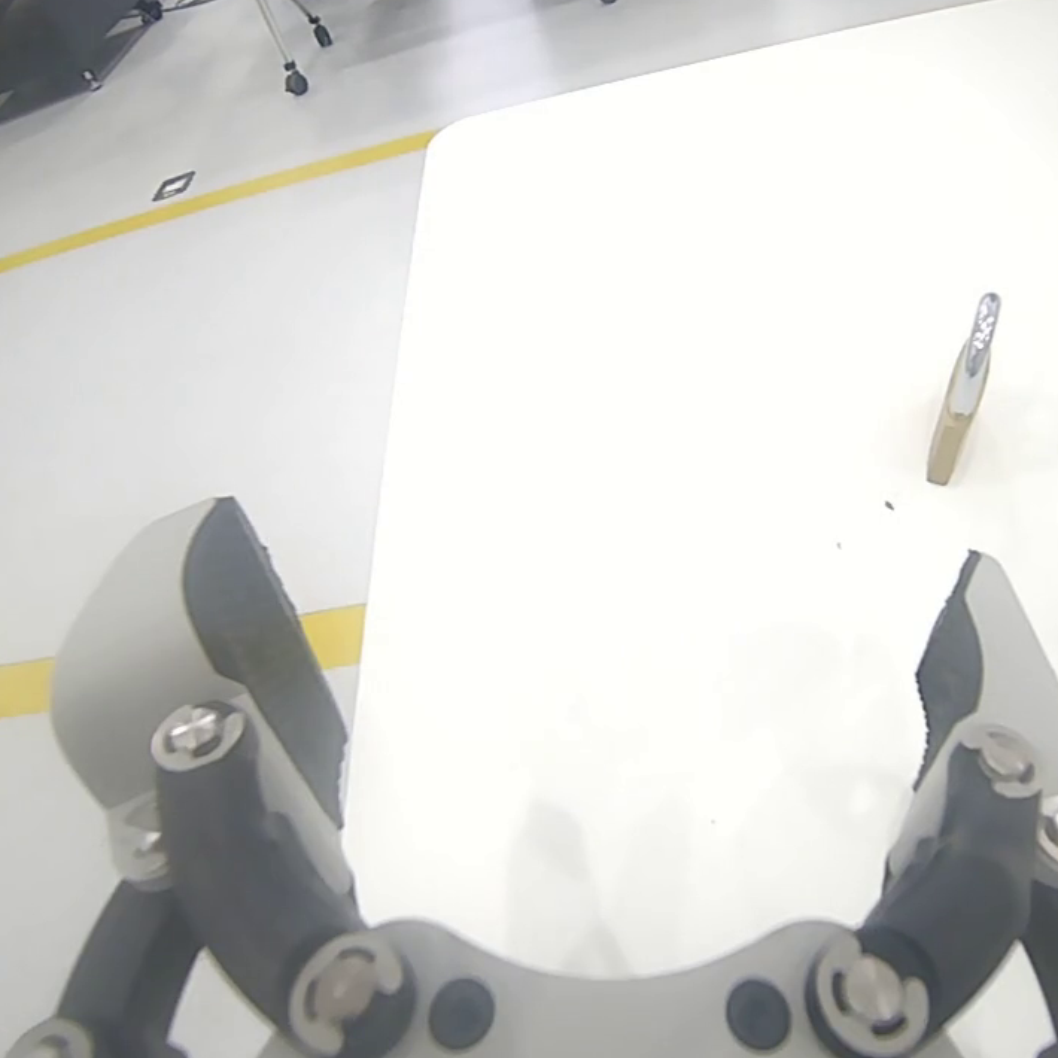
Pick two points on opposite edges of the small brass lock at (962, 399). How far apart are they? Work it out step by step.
True size ≈ 6.9 cm
Edges: (936, 484), (995, 294)
Size in pixels = √((995 - 936)² + (484 - 294)²) = 199 px
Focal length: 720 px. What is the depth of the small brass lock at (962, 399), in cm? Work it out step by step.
Distance = focal length · true size / size in pixels = 720 · 6.9 / 199 = 25.0 cm
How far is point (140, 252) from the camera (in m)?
2.03
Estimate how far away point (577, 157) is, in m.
0.45
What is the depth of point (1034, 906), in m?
0.08
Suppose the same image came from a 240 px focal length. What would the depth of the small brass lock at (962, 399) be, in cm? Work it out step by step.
Distance = focal length · true size / size in pixels = 240 · 6.9 / 199 = 8.3 cm
